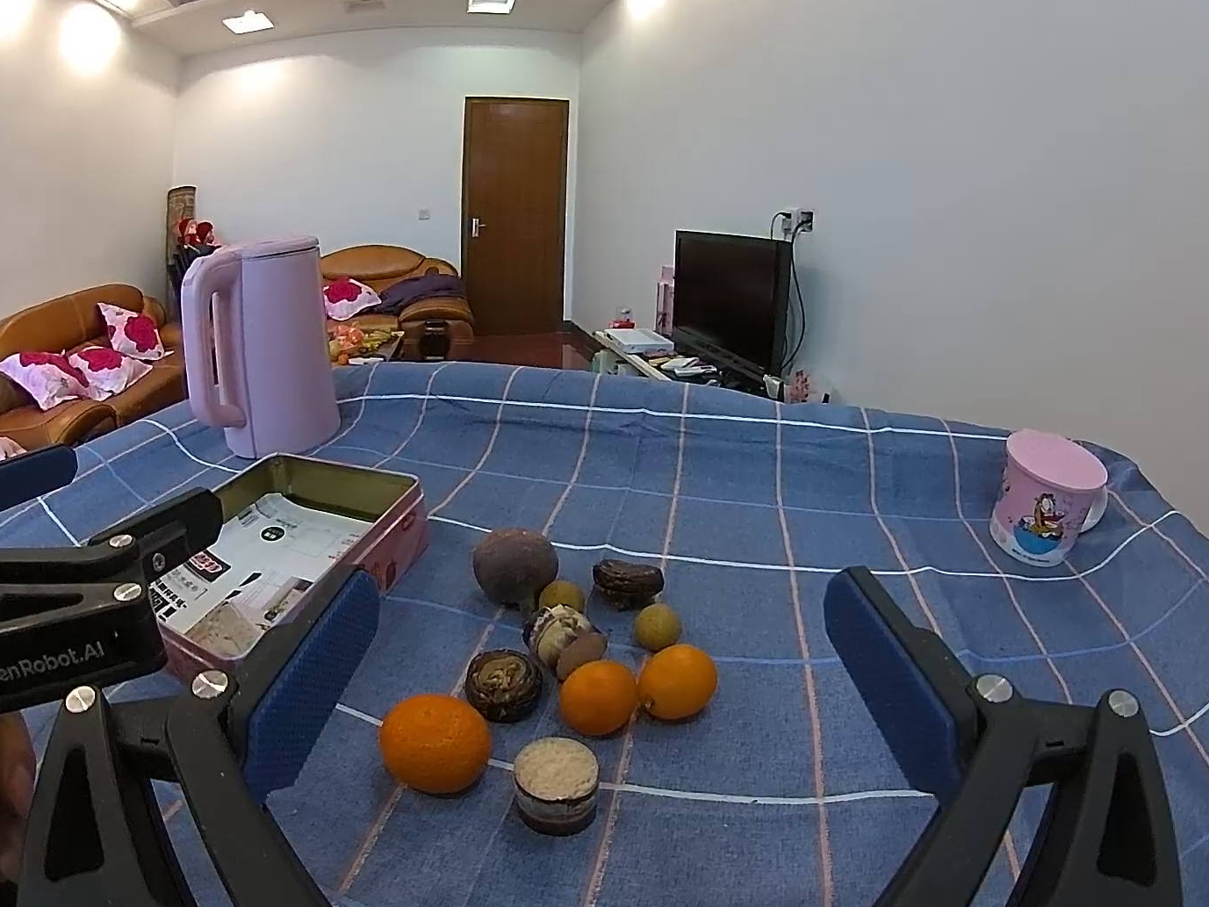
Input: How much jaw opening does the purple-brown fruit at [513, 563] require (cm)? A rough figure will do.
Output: 5 cm
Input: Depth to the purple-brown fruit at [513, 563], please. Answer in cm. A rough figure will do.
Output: 29 cm
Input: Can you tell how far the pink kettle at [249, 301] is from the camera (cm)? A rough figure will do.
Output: 42 cm
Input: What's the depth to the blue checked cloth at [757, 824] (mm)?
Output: 166 mm
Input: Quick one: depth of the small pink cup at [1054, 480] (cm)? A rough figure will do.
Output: 30 cm
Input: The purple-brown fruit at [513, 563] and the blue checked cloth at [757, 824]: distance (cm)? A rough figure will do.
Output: 19 cm
